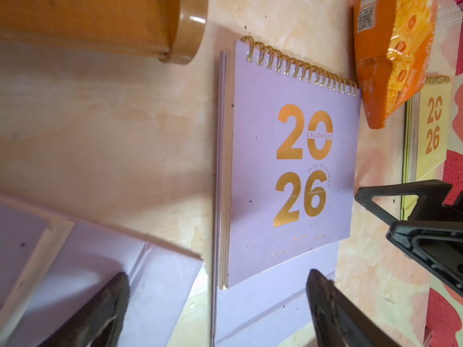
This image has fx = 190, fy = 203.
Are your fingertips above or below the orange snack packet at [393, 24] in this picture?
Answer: below
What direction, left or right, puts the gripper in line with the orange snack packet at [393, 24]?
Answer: right
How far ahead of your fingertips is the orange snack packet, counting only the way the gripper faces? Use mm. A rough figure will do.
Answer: 117 mm
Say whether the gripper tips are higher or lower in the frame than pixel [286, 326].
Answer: higher
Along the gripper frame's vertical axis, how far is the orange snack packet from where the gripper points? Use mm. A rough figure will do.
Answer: up 114 mm
